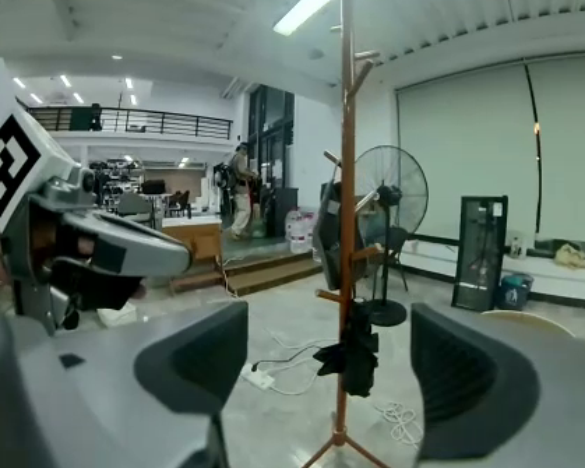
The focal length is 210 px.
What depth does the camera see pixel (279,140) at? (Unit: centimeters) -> I'd estimate 532.3 cm.
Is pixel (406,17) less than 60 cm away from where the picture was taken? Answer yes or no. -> No
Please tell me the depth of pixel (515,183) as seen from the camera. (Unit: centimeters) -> Its depth is about 141.2 cm.
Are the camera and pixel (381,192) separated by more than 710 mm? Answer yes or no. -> Yes
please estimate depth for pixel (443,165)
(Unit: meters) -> Roughly 2.077 m.
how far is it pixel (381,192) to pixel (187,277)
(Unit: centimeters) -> It's about 224.9 cm.
